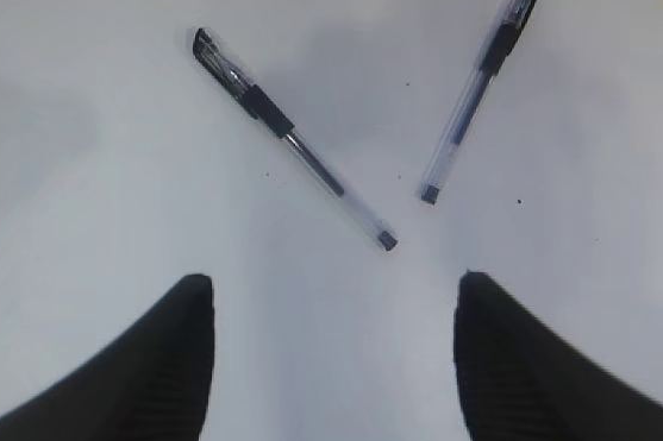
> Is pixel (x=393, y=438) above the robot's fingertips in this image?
No.
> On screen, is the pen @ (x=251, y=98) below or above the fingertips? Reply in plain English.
The pen @ (x=251, y=98) appears above the fingertips in the image.
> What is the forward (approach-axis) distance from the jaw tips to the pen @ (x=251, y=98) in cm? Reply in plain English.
Measured along the approach axis, the fingertips are short of the pen @ (x=251, y=98) by 19.0 centimeters.
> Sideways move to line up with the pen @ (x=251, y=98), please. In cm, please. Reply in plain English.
The left-right offset of the pen @ (x=251, y=98) with respect to the end effector is 4.1 centimeters left.
